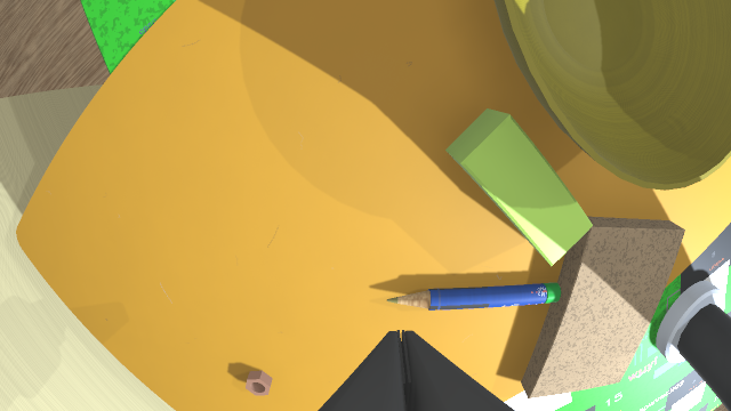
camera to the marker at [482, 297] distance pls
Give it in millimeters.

I'd say 227 mm.

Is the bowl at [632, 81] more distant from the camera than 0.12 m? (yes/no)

yes

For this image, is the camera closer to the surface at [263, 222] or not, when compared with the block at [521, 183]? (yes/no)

no

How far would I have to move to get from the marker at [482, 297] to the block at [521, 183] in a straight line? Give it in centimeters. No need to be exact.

My estimate is 9 cm.

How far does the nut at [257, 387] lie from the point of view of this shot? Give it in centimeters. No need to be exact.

Around 27 cm.

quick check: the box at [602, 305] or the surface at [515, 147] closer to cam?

Going with the surface at [515, 147].

